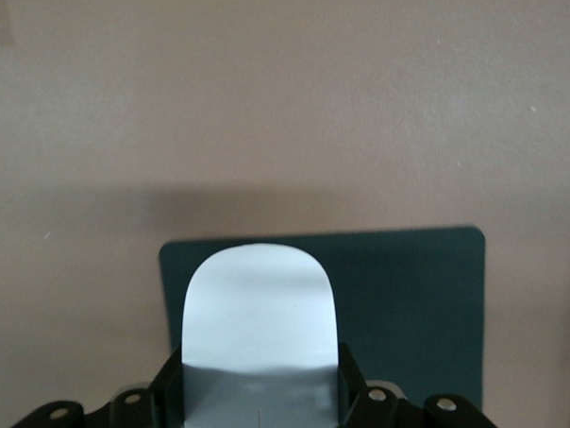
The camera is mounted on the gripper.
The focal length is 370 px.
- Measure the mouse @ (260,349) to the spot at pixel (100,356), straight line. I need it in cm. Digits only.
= 18.4
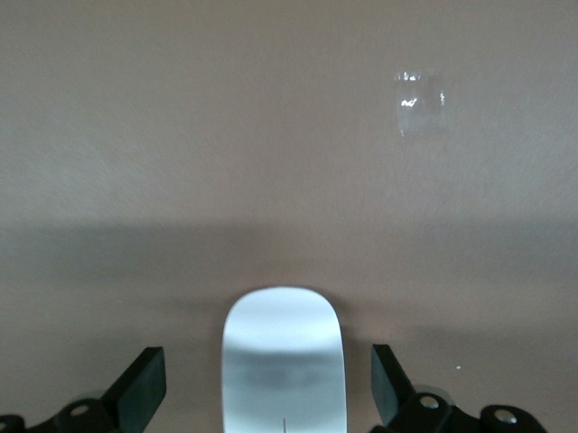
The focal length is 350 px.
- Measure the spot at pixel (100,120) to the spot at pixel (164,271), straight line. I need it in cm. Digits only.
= 8.7
